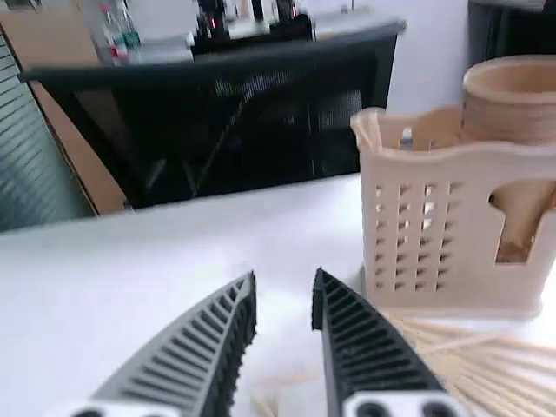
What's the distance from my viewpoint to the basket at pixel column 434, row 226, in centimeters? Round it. The camera is 26 centimeters from the basket at pixel column 434, row 226.
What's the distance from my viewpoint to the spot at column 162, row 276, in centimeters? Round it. The camera is 40 centimeters from the spot at column 162, row 276.
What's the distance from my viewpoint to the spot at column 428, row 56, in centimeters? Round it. The camera is 186 centimeters from the spot at column 428, row 56.
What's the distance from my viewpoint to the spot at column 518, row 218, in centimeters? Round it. The camera is 26 centimeters from the spot at column 518, row 218.
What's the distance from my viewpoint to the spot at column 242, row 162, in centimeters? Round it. The camera is 59 centimeters from the spot at column 242, row 162.
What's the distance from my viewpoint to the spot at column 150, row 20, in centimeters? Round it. The camera is 168 centimeters from the spot at column 150, row 20.
